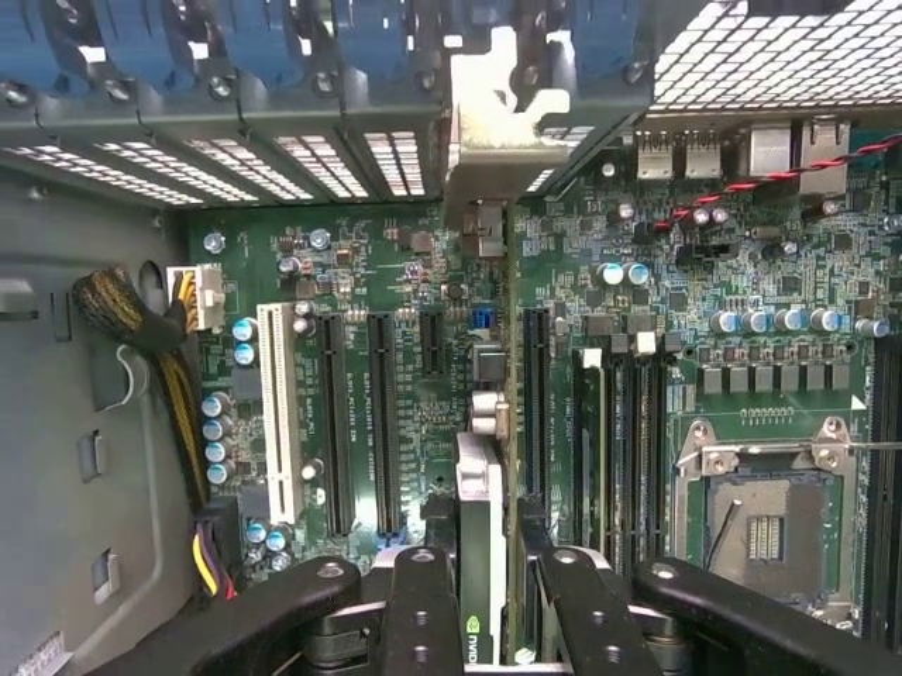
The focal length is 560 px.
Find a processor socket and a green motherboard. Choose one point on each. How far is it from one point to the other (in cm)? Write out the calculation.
Processor socket: at (760, 520), depth ≈ 23.0 cm
Green motherboard: at (395, 255), depth ≈ 22.1 cm
Difference across the image ≈ 18.7 cm
Depth difference = 23.0 − 22.1 = 0.9 cm
Straight-line distance = √(difference across the image² + depth difference²) = √(18.7² + 0.9²) = 18.7 cm
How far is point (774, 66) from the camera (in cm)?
14.6
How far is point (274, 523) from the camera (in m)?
0.217
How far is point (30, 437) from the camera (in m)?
0.144
